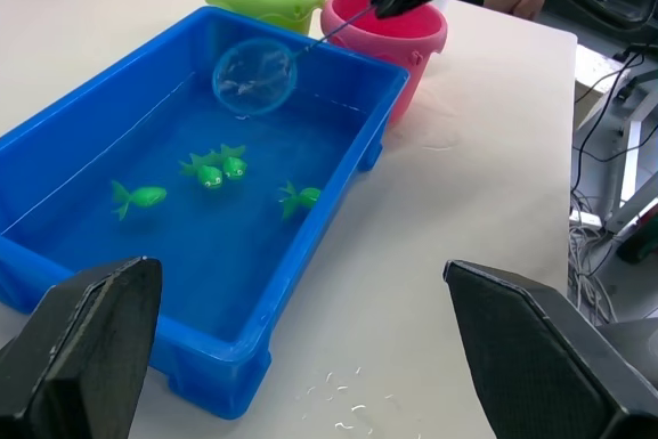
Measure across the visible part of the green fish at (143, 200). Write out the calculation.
Real size ≈ 3.2 cm
Edges: (114, 200), (163, 200)
Apparent size = 163 - 114 = 49 px
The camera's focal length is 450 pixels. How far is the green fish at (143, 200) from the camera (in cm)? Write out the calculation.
Distance from the camera = focal length · real size / apparent size = 450 · 3.2 / 49 = 29.4 cm
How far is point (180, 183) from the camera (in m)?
0.323
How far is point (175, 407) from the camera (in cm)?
23.4
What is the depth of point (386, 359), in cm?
27.2
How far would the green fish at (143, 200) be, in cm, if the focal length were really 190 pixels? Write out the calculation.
Distance from the camera = focal length · real size / apparent size = 190 · 3.2 / 49 = 12.4 cm
